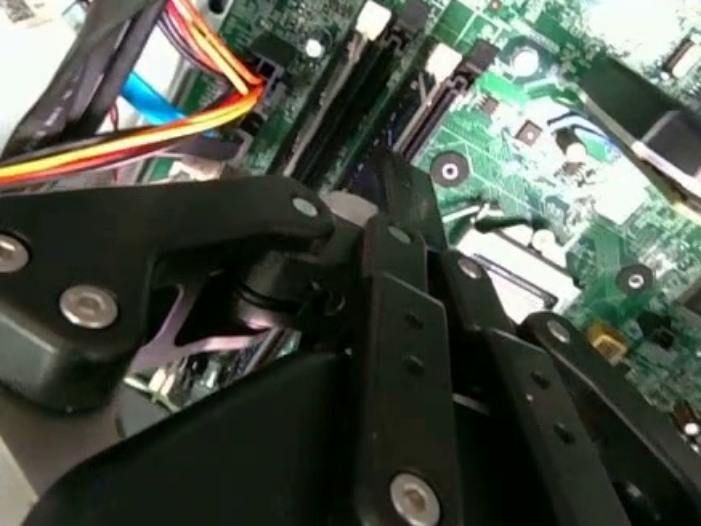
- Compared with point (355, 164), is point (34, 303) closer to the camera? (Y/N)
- Y.
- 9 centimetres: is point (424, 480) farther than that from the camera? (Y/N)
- N.
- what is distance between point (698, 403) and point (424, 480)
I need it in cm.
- Looks like 21.5 centimetres.
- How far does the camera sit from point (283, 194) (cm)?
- It's 11.4 centimetres away.
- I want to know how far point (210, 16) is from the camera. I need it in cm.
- Maybe 17.7 centimetres.
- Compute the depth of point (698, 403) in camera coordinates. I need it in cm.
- The depth is 24.0 centimetres.
